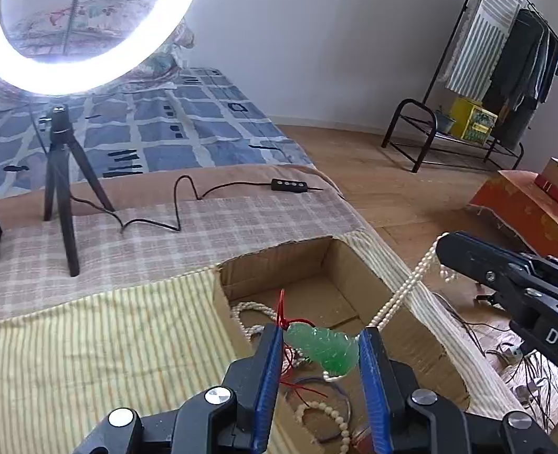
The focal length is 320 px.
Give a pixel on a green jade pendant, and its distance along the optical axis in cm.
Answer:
(324, 350), 12.7 cm

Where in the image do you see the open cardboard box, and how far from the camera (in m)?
[428, 342], 0.305 m

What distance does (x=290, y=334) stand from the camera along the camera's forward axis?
5.04 inches

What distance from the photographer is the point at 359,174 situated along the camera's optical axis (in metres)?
1.537

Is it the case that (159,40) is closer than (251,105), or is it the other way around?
(159,40)

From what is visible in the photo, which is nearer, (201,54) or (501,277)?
(501,277)

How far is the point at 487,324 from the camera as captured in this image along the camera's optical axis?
88.1cm

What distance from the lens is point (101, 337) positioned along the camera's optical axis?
0.289 metres

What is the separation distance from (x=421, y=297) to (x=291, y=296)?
20.0cm

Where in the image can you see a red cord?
(283,324)

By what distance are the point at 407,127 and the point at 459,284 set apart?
1473 mm

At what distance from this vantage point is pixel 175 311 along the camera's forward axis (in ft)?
1.111

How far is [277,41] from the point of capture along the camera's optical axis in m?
1.495

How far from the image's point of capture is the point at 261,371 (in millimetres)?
89

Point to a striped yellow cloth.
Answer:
(55,394)

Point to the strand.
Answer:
[403,290]

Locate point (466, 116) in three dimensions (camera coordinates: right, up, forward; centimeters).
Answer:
(120.2, 75.4, 178.0)

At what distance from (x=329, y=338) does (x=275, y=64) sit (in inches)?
67.59

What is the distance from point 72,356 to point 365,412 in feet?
1.003

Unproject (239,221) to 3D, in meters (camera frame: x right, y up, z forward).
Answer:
(-0.061, 0.009, 0.494)

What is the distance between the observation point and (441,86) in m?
1.891

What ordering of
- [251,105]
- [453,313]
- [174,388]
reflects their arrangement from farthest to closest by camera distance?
[251,105]
[453,313]
[174,388]
